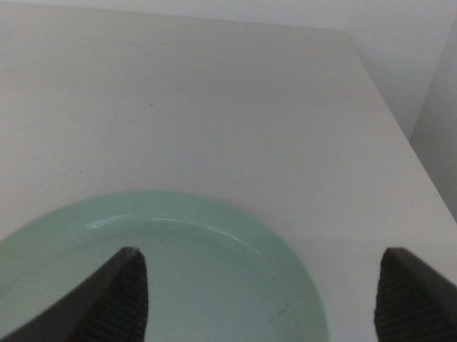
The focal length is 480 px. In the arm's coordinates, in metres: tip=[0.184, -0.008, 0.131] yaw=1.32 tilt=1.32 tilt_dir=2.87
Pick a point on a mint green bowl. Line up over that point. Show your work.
Mint green bowl: at (60, 278)
Going straight down, the gripper lands: below the image
Gap right in the image ≈ -0.094 m
Gap up in the image ≈ 0.096 m
Image right, in the arm's axes = (cos(yaw), sin(yaw)) = (cos(1.32), sin(1.32)) = (0.248, 0.969)
Image up, in the arm's axes = (-sin(yaw), cos(yaw)) = (-0.969, 0.248)
Move = gap right × image right + gap up × image up = -0.094 × (0.248, 0.969) + 0.096 × (-0.969, 0.248) = (-0.116, -0.067) m
New position = tip + move = (0.184, -0.008) + (-0.116, -0.067) = (0.068, -0.075) m
Length of the move = √((-0.116)² + (-0.067)²) = 0.134 m
Lined up to begin with (within 0.02 m)? 0.134 ≥ 0.02, so no
